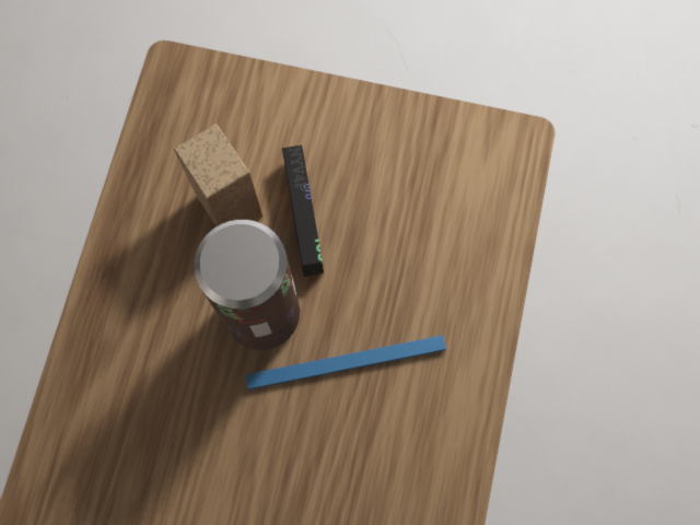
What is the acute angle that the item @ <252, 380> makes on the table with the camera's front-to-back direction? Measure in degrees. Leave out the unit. 80
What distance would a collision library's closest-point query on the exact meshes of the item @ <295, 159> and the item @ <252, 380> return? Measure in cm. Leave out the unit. 6.2
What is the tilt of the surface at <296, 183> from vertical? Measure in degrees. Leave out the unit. 90
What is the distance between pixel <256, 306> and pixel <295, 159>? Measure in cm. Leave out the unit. 16.6
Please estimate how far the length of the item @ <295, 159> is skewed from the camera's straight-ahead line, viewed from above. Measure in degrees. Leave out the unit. 9
